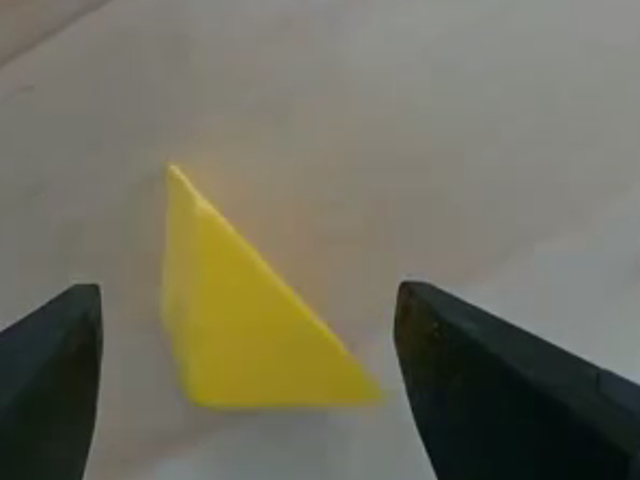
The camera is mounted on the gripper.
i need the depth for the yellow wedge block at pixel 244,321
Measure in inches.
around 3.9in
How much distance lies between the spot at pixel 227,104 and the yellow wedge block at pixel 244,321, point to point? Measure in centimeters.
around 3.8cm
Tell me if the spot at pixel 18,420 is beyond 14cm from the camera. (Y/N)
N
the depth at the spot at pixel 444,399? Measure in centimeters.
around 9.5cm
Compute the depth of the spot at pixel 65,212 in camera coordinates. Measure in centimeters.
around 11.1cm
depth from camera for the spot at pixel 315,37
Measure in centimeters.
around 11.6cm
